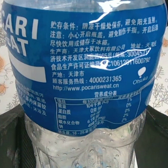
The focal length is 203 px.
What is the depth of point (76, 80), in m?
0.062
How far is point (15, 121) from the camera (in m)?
0.094
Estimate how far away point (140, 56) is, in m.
0.065
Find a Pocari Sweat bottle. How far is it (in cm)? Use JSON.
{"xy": [83, 46], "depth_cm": 5.9}
